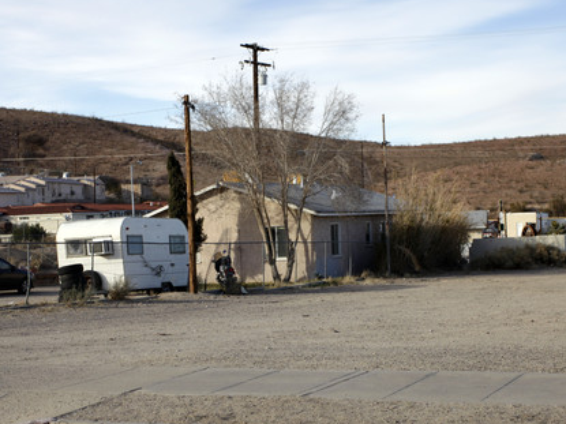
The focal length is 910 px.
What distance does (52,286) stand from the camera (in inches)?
1527

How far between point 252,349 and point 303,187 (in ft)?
77.7

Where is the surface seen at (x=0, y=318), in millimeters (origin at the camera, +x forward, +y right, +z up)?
(21693, -6791, -2556)

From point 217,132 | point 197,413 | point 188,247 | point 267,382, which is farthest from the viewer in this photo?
point 217,132

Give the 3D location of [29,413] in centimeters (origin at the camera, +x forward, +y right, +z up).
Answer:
(983, -277, -220)

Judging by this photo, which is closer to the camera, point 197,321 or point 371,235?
point 197,321

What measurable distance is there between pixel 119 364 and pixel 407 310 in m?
10.7

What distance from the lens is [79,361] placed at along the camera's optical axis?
44.8ft

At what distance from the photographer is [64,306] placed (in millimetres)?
24451

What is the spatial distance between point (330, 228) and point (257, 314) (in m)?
18.1

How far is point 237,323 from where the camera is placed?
19.6m

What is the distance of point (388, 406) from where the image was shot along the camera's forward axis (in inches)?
366

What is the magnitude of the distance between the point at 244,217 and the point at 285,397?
3019cm

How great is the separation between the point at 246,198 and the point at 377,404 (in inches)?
1198

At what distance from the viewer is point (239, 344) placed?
15.4m

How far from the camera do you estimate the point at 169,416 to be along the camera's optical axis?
920 cm

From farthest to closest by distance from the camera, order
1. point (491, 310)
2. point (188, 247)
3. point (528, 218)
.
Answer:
point (528, 218) → point (188, 247) → point (491, 310)

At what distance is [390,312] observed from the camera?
21.6 metres

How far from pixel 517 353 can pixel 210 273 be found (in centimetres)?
2845

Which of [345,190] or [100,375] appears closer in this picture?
[100,375]

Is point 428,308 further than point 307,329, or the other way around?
point 428,308

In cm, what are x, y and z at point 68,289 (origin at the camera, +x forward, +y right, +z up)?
(2632, -623, -226)

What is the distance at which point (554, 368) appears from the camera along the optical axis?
452 inches
